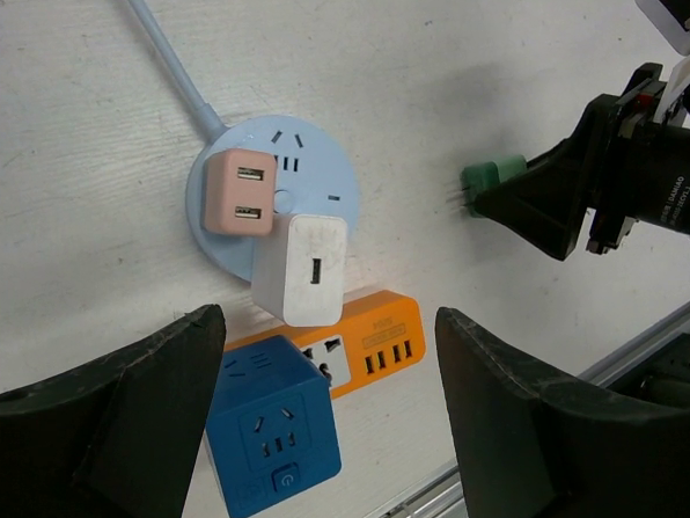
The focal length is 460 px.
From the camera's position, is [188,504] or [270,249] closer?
[270,249]

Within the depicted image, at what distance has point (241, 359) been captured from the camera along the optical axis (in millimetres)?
239

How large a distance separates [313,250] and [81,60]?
0.163 meters

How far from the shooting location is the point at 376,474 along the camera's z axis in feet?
1.149

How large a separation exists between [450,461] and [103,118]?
361 mm

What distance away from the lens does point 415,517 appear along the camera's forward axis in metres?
0.374

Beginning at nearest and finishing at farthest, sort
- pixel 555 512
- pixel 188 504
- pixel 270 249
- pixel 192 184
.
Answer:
pixel 555 512, pixel 270 249, pixel 192 184, pixel 188 504

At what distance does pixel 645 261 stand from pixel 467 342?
1.541 feet

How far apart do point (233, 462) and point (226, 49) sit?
230mm

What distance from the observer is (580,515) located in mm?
63

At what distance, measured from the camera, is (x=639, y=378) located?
18.95 inches

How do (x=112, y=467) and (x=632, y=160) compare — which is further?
(x=632, y=160)

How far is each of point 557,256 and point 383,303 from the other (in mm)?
118

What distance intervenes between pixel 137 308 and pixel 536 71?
0.363 m

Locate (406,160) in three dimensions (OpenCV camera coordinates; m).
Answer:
(0.046, -0.073, 0.337)

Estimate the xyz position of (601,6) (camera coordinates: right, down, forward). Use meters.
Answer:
(0.234, -0.231, 0.415)

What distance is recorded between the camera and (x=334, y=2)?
301 mm

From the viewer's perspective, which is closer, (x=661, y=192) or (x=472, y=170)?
(x=661, y=192)

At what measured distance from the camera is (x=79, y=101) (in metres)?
0.243

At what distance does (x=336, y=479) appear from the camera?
13.18 inches

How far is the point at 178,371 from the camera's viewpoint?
0.370 feet

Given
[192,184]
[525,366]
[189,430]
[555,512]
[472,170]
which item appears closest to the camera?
[555,512]

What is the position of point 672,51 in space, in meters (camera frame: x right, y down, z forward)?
(0.338, -0.214, 0.469)
